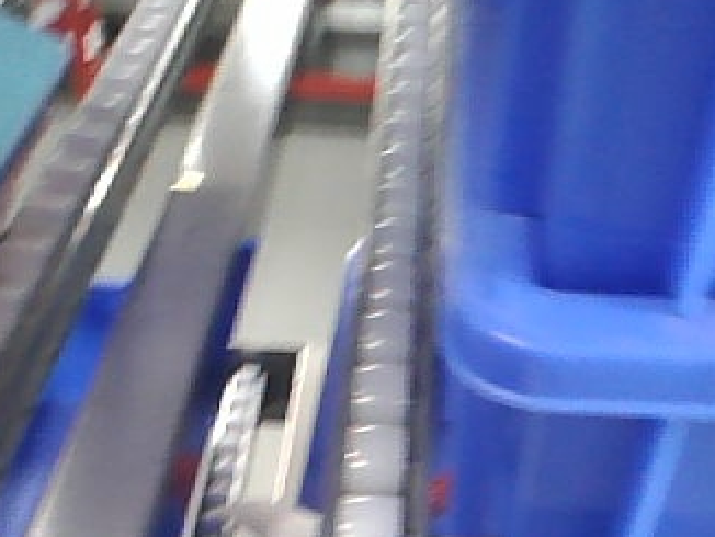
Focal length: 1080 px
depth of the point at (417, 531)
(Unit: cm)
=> About 38.7 cm from the camera.
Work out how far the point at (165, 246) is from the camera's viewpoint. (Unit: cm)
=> The point at (165, 246) sits about 51.2 cm away.
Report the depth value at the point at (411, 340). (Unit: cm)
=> Close to 47.7 cm.
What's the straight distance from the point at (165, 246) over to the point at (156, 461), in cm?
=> Around 14.8 cm, point to point.
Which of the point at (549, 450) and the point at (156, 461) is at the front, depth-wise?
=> The point at (549, 450) is nearer the lens.
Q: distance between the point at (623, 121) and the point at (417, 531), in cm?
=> Best guess: 23.1 cm.
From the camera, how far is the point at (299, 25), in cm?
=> About 71.1 cm.
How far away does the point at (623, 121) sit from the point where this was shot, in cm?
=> Somewhere near 19.2 cm.
